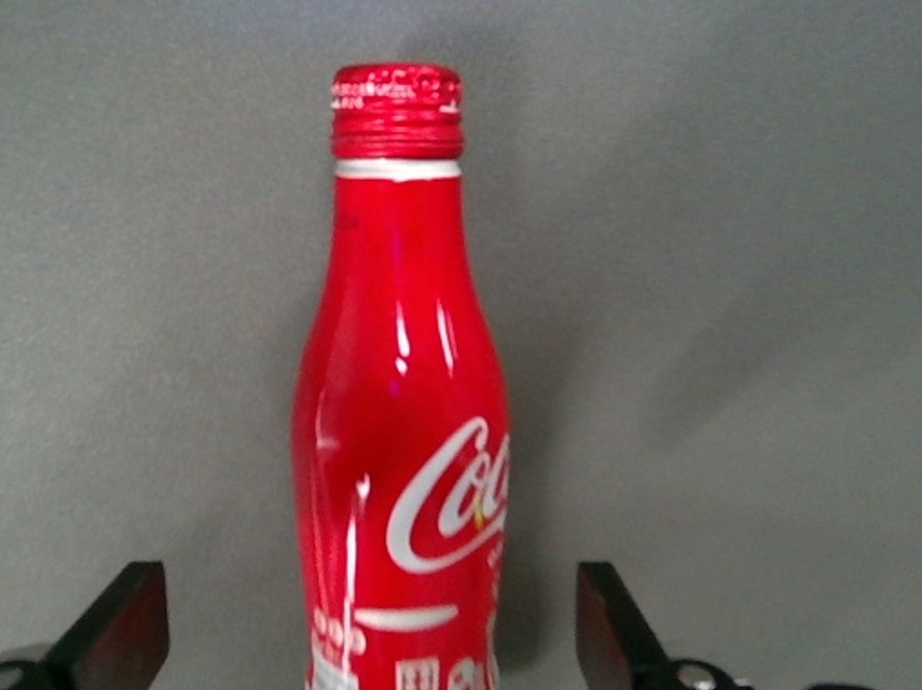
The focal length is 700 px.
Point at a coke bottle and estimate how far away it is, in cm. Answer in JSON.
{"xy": [403, 464], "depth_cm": 13.6}
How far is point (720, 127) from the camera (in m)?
0.174
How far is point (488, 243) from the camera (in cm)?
17.9
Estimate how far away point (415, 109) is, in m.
0.128
